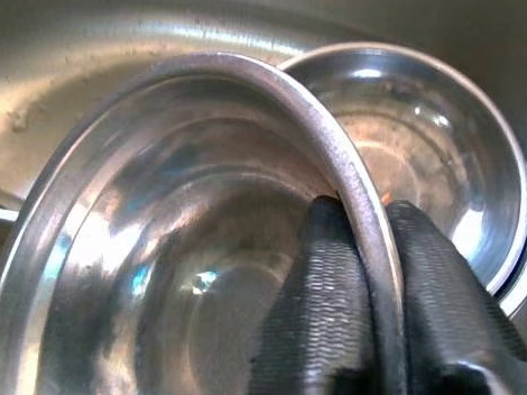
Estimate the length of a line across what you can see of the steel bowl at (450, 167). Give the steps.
Physical size ≈ 14.7 cm
Opposite edges: (354, 43), (519, 256)
Apparent size = √((519 − 354)² + (256 − 43)²) = 269 px
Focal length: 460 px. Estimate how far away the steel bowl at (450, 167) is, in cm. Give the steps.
Distance = focal length × physical size ÷ apparent size = 460 × 14.7 ÷ 269 = 25.1 cm
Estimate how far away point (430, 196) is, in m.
0.265
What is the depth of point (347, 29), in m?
0.352
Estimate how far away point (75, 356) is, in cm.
15.0
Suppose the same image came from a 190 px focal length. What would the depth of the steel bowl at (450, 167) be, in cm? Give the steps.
Distance = focal length × physical size ÷ apparent size = 190 × 14.7 ÷ 269 = 10.4 cm
